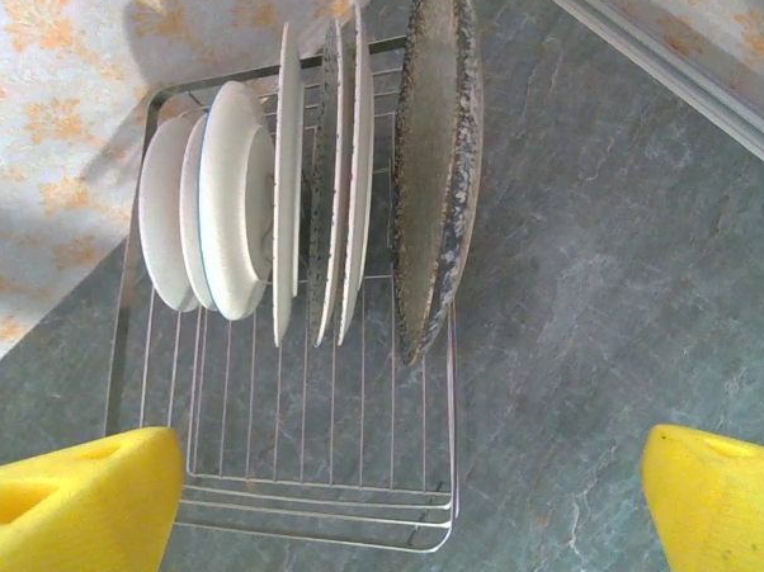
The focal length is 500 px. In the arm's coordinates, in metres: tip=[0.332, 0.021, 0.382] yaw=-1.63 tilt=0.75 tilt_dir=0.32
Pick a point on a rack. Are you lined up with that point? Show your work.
Rack: pixel (316, 483)
Where the gripper would land if lowered straight down: (549, 395)
Offset right in the image ≈ -0.223 m
Offset up in the image ≈ -0.085 m
Image right, in the arm's axes = (cos(yaw), sin(yaw)) = (cos(-1.63), sin(-1.63)) = (-0.059, -0.998)
Image up, in the arm's axes = (-sin(yaw), cos(yaw)) = (0.998, -0.059)
Move = offset right × image right + offset up × image up = -0.223 × (-0.059, -0.998) + (-0.085) × (0.998, -0.059) = (-0.072, 0.228) m
Goal = tip + move = (0.332, 0.021) + (-0.072, 0.228) = (0.260, 0.249) m
Length of the move = √((-0.072)² + 0.228²) = 0.239 m
Lined up (within 0.02 m)? 0.239 ≥ 0.02, so no
